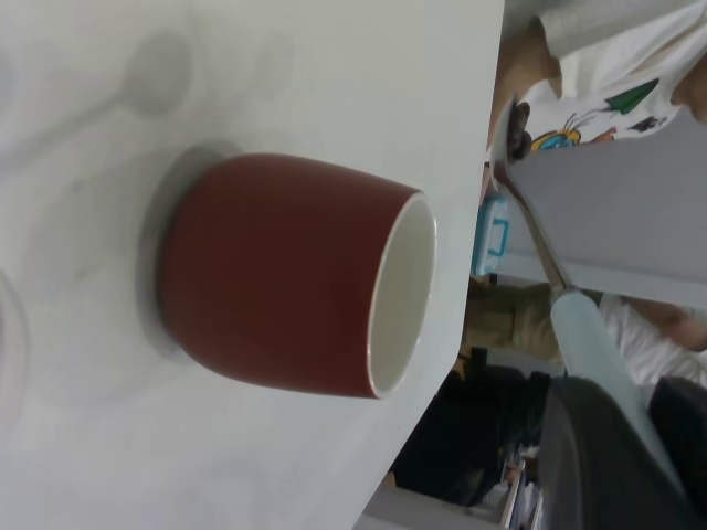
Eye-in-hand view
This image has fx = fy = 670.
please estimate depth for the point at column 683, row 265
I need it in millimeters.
~1575 millimeters
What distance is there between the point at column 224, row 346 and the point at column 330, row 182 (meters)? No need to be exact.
~0.07 meters
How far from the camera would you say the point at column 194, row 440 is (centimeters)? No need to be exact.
~30 centimeters
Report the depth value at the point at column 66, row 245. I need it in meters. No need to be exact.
~0.21 meters
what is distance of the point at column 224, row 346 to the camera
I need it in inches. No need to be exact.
~10 inches
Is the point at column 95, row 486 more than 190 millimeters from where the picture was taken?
Yes
